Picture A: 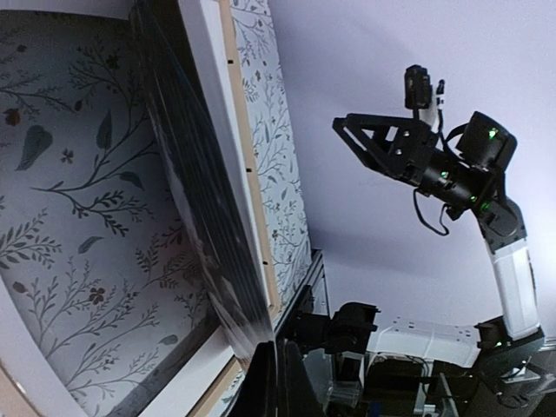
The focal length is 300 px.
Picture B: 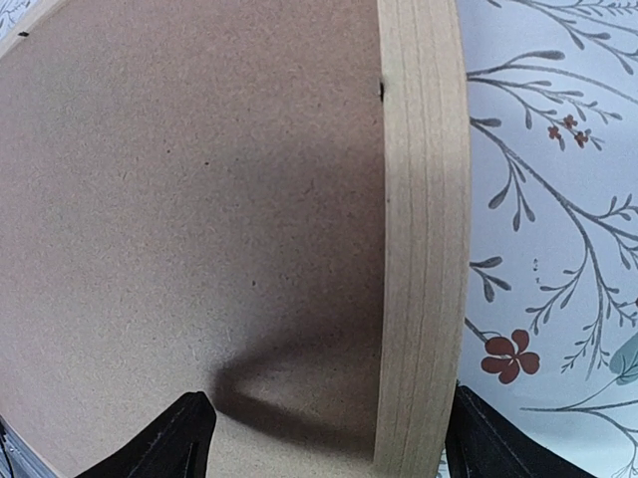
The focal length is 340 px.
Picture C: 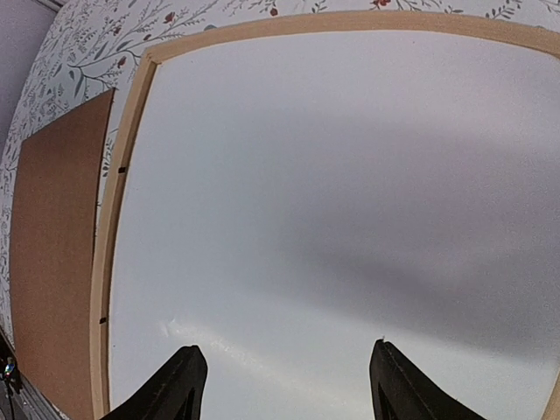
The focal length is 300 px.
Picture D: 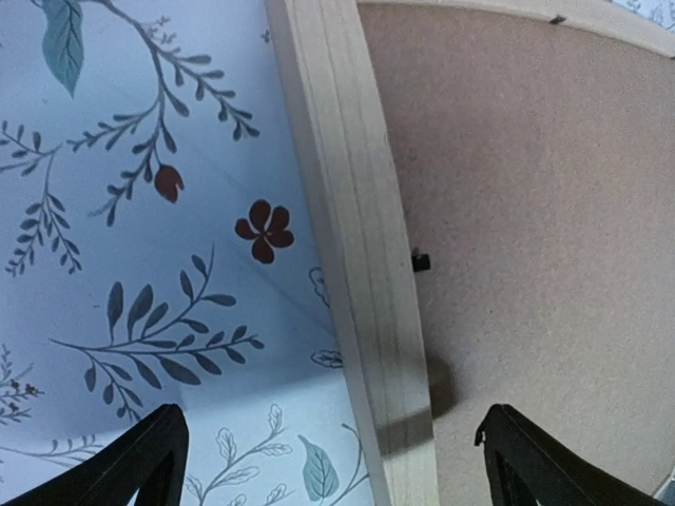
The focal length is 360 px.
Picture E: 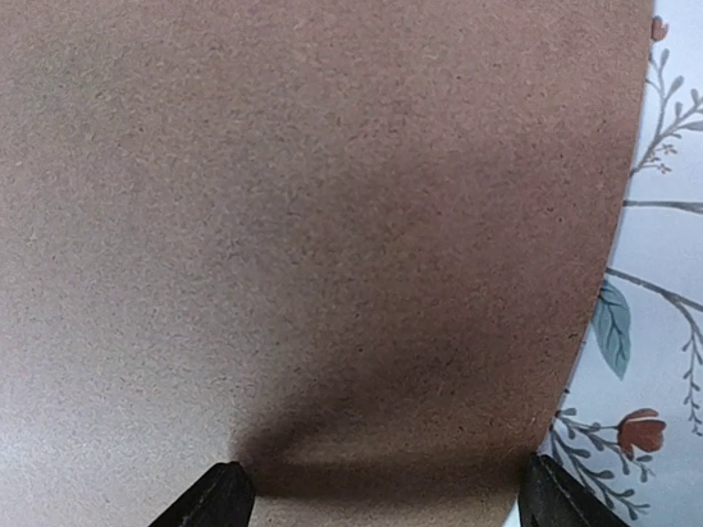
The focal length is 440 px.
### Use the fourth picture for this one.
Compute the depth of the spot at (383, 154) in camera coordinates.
Somewhere near 94 millimetres.

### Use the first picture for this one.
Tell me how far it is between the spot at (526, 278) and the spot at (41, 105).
Roughly 555 millimetres.

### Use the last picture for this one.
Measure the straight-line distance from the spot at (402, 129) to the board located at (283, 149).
I'd say 25 millimetres.

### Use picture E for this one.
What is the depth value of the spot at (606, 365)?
Looks like 85 millimetres.

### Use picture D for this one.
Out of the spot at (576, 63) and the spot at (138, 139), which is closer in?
The spot at (138, 139), I think.

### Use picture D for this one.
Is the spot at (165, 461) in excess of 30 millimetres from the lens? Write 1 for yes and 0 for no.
1

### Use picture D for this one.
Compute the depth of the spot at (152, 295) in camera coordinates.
About 94 millimetres from the camera.

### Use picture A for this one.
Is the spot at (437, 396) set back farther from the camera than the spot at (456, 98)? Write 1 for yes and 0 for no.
1

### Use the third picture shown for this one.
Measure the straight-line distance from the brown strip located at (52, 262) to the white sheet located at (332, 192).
I'd say 333 millimetres.

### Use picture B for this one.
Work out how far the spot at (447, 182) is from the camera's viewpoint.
The camera is 75 millimetres from the spot at (447, 182).

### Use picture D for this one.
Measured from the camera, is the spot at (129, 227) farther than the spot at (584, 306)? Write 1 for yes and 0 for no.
0

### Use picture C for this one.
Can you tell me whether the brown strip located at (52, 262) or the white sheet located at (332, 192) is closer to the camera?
the white sheet

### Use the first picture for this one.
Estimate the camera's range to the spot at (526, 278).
It's roughly 303 millimetres from the lens.

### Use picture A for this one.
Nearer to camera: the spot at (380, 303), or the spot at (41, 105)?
The closer one is the spot at (41, 105).

